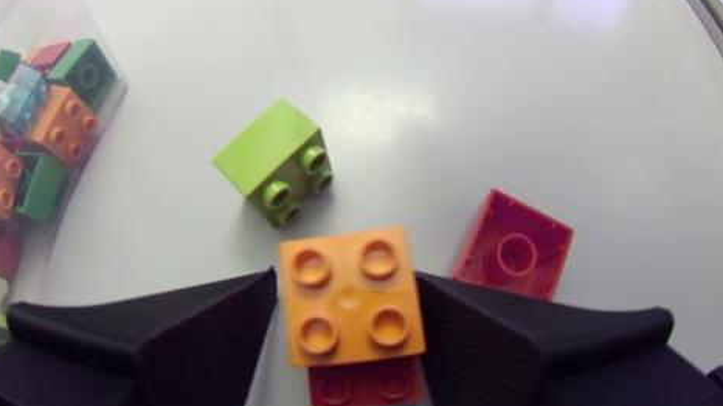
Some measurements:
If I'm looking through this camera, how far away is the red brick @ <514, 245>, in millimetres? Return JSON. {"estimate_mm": 101}
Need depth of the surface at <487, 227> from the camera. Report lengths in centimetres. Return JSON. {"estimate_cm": 10.8}
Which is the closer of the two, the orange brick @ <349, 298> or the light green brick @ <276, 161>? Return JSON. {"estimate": "orange brick"}
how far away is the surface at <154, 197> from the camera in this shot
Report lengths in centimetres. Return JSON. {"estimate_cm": 13.4}
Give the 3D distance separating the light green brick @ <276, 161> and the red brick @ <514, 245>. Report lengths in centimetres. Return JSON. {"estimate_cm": 7.7}
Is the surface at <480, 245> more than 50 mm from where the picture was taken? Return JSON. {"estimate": true}
